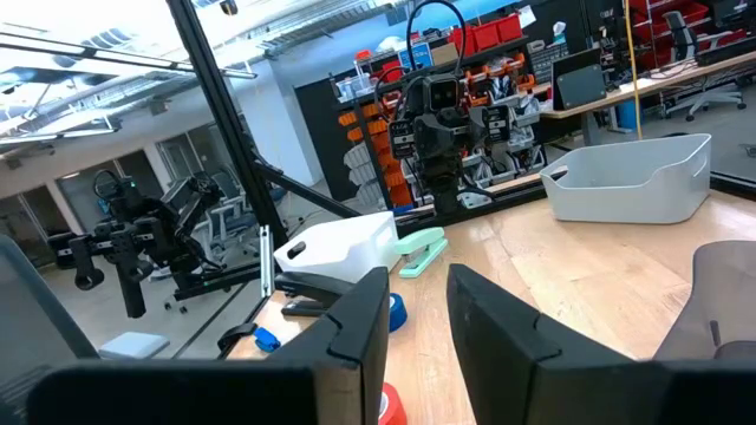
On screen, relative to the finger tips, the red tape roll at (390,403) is lower.
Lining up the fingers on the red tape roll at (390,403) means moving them 0.2 cm to the left and 20.5 cm down.
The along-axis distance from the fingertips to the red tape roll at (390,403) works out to 14.9 cm.
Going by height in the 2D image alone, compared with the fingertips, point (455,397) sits lower.
